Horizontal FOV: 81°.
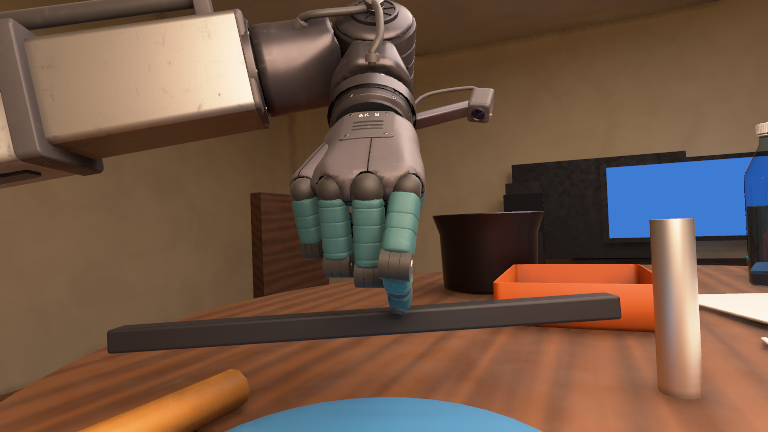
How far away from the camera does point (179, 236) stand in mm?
3823

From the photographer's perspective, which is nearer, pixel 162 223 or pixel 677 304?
pixel 677 304

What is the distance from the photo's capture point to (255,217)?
165.0cm

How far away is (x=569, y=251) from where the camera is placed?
4.123 metres

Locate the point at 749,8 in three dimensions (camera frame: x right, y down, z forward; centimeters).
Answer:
(306.1, -173.8, 377.1)

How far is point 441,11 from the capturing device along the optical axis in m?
3.856

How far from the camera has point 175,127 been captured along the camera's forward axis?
336 millimetres

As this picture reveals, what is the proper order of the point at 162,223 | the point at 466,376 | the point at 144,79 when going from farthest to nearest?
the point at 162,223 > the point at 466,376 > the point at 144,79

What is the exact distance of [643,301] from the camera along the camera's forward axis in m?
0.464

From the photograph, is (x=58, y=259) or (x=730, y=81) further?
(x=730, y=81)

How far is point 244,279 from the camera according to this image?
4563 millimetres

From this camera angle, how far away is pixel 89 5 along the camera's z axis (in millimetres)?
343

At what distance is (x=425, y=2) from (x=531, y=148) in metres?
1.717

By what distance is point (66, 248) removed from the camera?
295.9 centimetres

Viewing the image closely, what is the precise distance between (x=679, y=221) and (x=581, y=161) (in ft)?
13.598

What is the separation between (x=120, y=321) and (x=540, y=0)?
413.6cm

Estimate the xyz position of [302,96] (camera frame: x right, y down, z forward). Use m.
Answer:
(-0.065, -0.095, 0.357)

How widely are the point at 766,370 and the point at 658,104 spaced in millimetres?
4405

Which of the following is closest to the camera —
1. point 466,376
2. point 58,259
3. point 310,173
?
point 310,173

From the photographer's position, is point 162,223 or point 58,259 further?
point 162,223

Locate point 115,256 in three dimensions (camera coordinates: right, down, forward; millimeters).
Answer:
(-1953, 295, 3276)

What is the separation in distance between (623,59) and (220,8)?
140.19 inches

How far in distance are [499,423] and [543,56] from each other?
4700 mm
